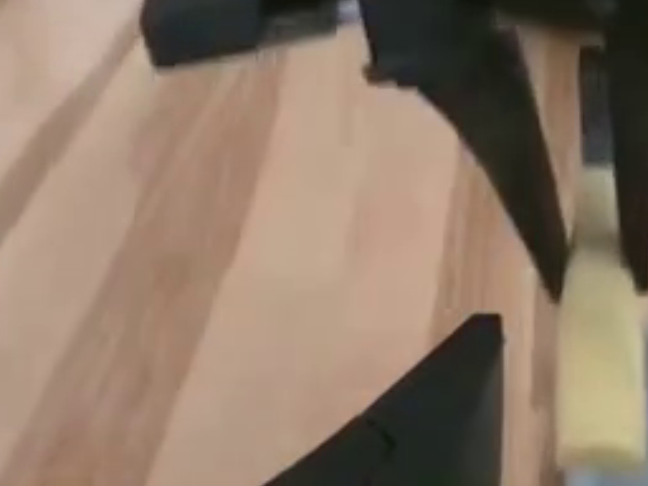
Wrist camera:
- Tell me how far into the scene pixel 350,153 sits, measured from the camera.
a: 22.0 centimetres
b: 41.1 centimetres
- b
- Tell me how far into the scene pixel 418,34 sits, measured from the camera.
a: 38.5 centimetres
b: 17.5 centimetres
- b
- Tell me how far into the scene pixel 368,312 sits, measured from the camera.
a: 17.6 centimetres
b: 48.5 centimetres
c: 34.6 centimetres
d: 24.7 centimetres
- c
